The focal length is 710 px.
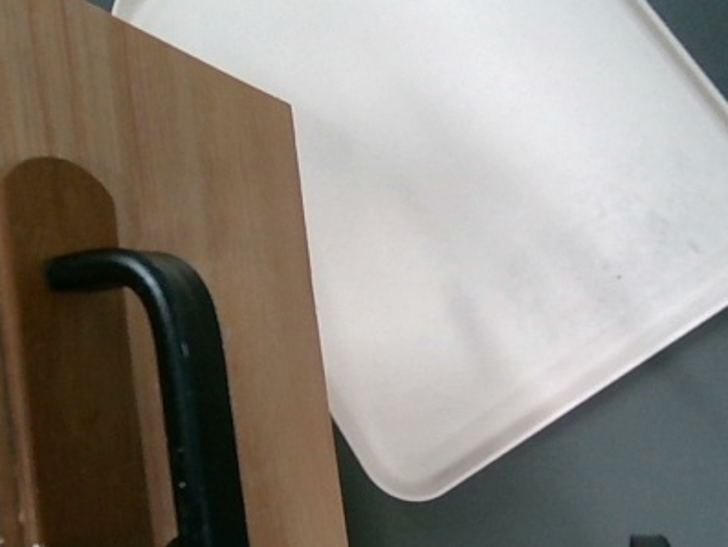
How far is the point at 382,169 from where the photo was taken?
0.417 m

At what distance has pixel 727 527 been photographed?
0.329 m

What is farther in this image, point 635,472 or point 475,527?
point 475,527

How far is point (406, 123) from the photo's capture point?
41.1 centimetres

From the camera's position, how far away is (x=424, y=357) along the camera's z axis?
40.3cm

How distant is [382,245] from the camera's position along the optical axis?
41.6 centimetres

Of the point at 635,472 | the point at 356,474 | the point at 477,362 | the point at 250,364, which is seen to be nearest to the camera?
the point at 250,364

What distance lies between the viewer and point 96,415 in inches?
6.14

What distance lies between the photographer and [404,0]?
16.20 inches

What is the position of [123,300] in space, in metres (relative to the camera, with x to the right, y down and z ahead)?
(-0.054, 0.006, 0.169)

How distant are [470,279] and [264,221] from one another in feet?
0.611

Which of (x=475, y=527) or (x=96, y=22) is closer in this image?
(x=96, y=22)

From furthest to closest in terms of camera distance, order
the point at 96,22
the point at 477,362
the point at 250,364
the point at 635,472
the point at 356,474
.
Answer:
the point at 356,474
the point at 477,362
the point at 635,472
the point at 250,364
the point at 96,22

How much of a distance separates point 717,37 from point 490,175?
0.133 meters

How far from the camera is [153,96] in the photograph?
199 mm

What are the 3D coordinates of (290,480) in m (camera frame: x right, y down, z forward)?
(-0.021, 0.061, 0.210)

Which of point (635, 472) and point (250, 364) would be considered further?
point (635, 472)

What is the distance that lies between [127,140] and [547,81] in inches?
9.95

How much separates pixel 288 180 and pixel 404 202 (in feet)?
0.560

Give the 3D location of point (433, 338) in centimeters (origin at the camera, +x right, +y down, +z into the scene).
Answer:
(4.0, 3.7, 40.1)

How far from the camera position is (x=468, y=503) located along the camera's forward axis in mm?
393

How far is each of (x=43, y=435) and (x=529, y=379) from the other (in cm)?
27.7

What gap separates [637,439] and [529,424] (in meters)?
0.058
